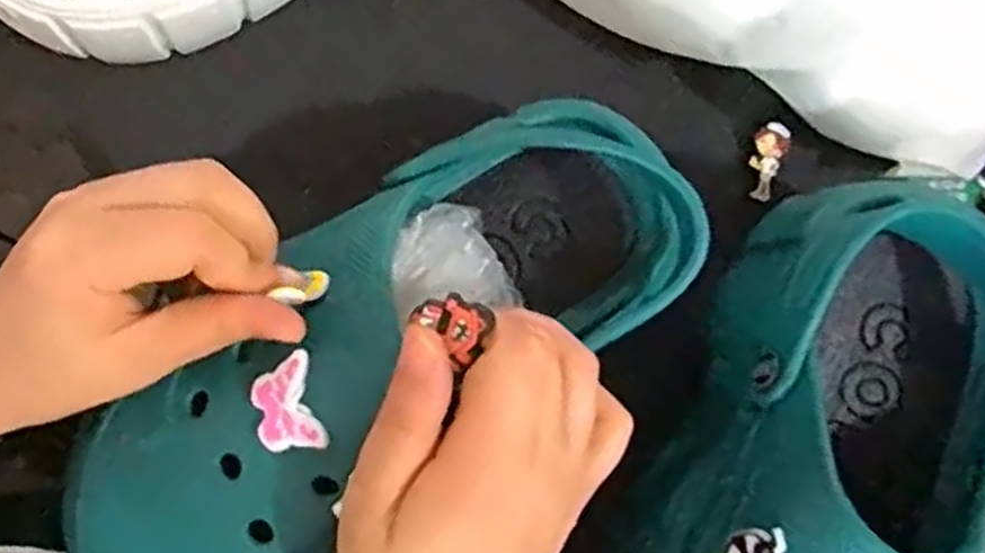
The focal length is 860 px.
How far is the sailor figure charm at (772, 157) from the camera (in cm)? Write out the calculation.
Opposite edges: (779, 122), (751, 199)
Actual size ≈ 3.9 cm
Apparent size = sqrt((779 - 751)^2 + (199 - 122)^2) = 82 px
Distance = focal length * actual size / apparent size = 860 * 3.9 / 82 = 40.9 cm
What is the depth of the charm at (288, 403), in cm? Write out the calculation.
Opposite edges: (294, 349), (318, 450)
Actual size ≈ 3.4 cm
Apparent size = sqrt((318 - 294)^2 + (450 - 349)^2) = 104 px
Distance = focal length * actual size / apparent size = 860 * 3.4 / 104 = 28.1 cm
